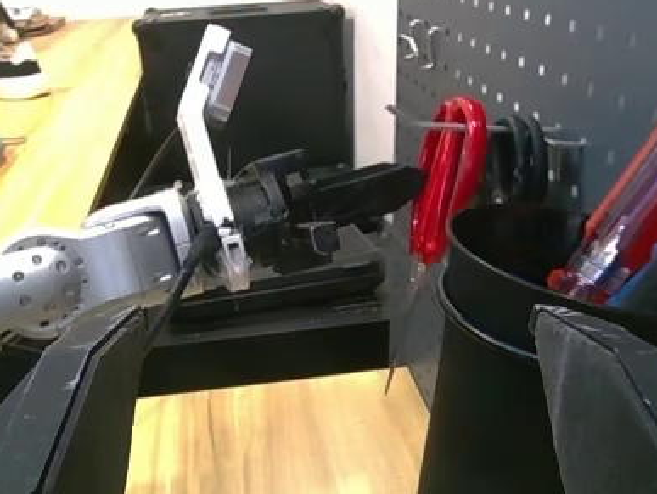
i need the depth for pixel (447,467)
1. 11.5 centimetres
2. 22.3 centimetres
2

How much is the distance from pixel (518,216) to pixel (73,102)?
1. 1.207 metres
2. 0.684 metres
1

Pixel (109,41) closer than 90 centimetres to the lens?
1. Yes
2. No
2

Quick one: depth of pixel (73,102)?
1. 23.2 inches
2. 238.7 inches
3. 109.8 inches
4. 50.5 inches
4

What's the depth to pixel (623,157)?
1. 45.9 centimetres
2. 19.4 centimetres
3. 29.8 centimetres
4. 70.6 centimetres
3

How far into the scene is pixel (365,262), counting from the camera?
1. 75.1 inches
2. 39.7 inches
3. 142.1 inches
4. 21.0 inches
2

